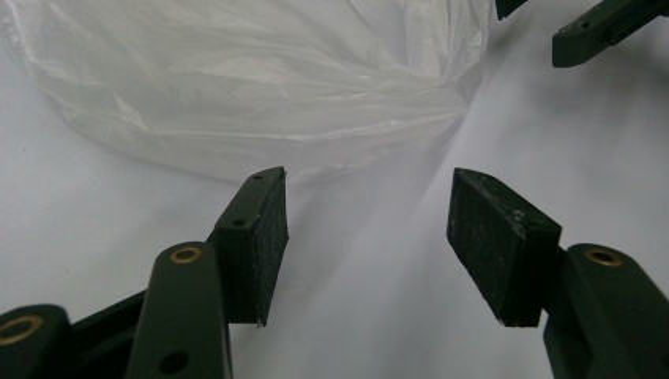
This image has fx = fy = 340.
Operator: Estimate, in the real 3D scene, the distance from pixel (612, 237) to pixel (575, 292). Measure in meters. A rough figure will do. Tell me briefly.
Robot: Close to 0.15 m.
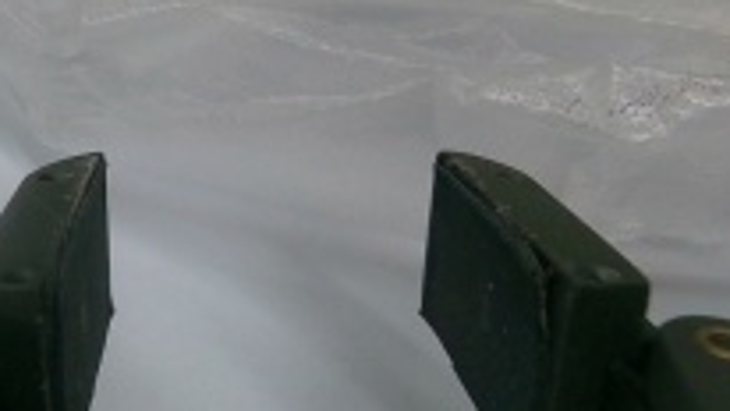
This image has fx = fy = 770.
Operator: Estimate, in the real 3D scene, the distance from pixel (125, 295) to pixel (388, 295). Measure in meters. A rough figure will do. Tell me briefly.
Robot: Close to 0.05 m.
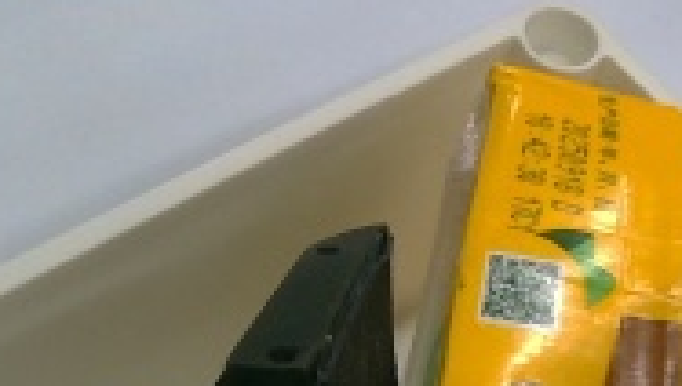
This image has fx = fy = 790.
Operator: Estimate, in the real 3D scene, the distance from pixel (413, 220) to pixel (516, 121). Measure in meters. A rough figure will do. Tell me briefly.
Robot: Close to 0.07 m.
